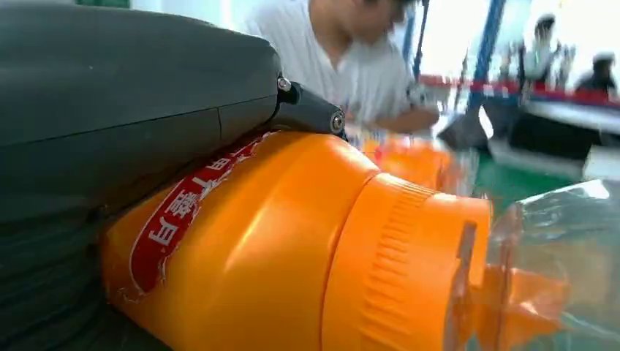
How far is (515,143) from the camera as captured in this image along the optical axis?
0.731 m

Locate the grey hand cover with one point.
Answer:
[125,102]
